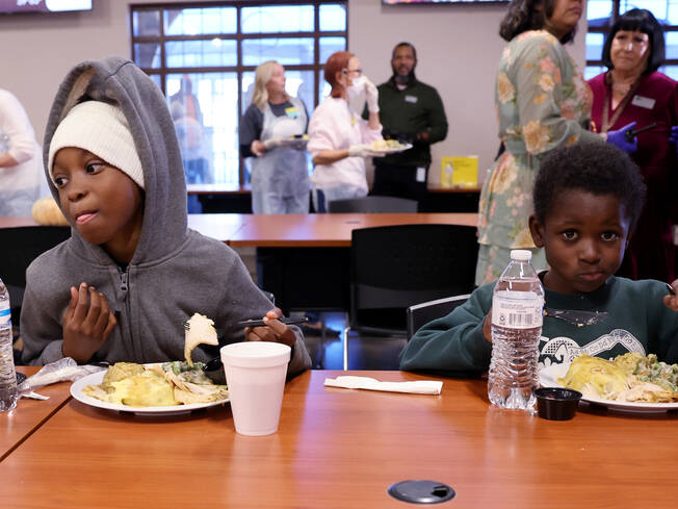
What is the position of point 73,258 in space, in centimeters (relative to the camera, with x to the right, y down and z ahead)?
(-59, 1, 172)

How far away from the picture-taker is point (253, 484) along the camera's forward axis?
105cm

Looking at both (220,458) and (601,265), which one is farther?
(601,265)

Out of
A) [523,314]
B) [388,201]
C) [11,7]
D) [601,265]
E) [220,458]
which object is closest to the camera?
[220,458]

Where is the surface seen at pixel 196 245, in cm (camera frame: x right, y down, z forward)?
(-32, -2, 177)

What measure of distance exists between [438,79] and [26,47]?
13.5 ft

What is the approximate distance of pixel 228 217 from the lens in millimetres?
4463

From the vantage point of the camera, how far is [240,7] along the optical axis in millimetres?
7904

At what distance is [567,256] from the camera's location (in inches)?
68.4

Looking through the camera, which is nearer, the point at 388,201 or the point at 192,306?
the point at 192,306

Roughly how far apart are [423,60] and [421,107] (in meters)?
0.96

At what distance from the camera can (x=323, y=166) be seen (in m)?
5.78

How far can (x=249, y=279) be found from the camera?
1.79 m

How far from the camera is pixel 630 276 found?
3090 millimetres

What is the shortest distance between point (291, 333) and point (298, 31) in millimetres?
6901

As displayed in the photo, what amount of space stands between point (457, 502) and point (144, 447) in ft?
1.56

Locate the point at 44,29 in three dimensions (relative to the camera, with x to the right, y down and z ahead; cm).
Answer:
(-296, -226, 775)

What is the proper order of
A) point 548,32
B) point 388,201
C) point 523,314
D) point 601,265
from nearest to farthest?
point 523,314, point 601,265, point 548,32, point 388,201

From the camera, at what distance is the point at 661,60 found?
3.37 metres

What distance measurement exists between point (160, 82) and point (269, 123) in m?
2.37

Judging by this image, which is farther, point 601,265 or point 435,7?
point 435,7

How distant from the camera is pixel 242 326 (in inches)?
67.0

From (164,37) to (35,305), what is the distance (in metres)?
6.79
